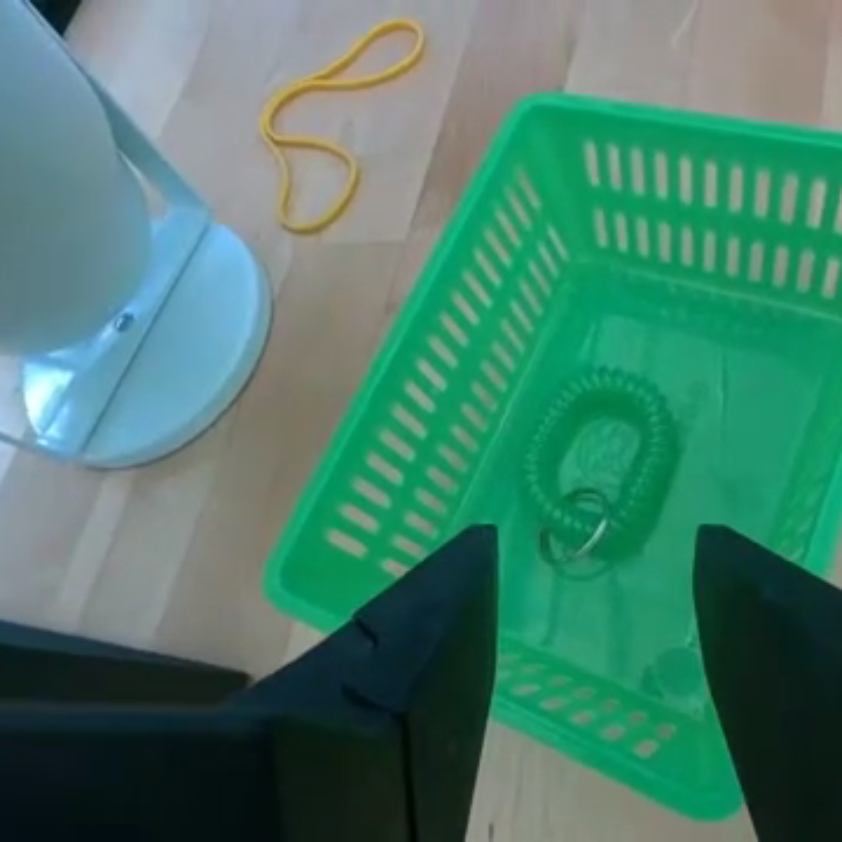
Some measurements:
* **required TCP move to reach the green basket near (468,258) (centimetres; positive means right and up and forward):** (-2.5, 2.9, 10.9)
